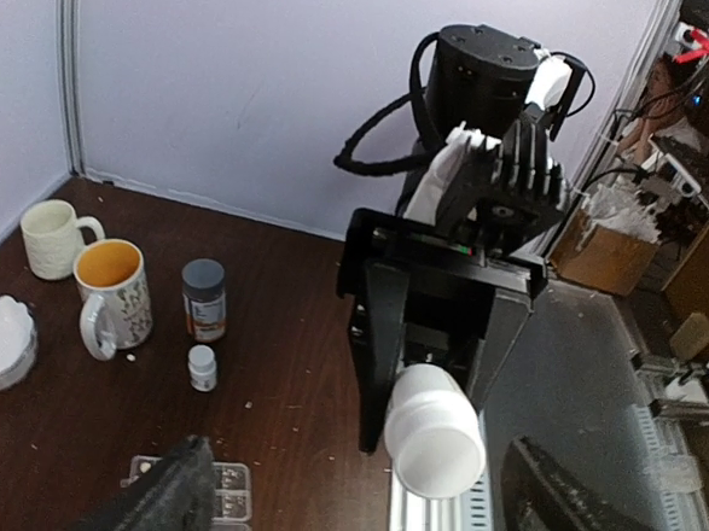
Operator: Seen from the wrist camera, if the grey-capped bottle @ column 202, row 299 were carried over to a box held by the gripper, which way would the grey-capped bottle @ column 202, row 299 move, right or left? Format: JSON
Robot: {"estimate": "right"}
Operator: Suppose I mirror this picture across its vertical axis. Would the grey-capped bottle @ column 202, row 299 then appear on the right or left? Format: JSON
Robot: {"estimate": "right"}
